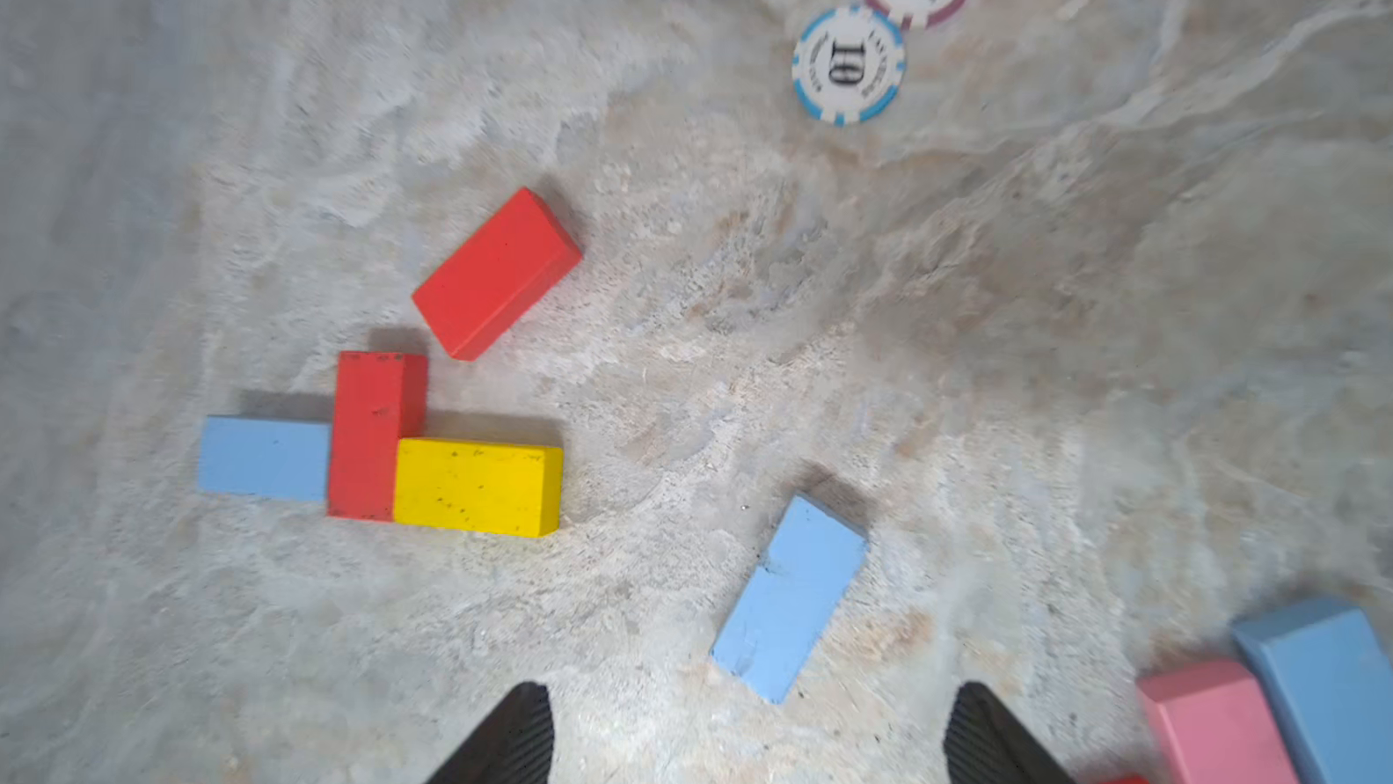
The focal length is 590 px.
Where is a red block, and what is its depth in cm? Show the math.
Pixel: (519, 252)
Opposite edges: (434, 333), (555, 220)
Span in the image = sqrt((555 - 434)^2 + (333 - 220)^2) = 166 px
True span ≈ 6.2 cm
Distance from the camera = focal length * true span / span in the image = 590 * 6.2 / 166 = 22.0 cm
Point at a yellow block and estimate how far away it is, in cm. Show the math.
Pixel: (478, 487)
Opposite edges: (394, 481), (559, 493)
Span in the image = sqrt((559 - 394)^2 + (493 - 481)^2) = 165 px
True span ≈ 6.3 cm
Distance from the camera = focal length * true span / span in the image = 590 * 6.3 / 165 = 22.5 cm
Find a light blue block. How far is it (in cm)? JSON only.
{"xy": [261, 457], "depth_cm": 23.6}
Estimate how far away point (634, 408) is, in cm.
22.4
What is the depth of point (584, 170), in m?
0.232
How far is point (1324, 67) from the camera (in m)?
0.188
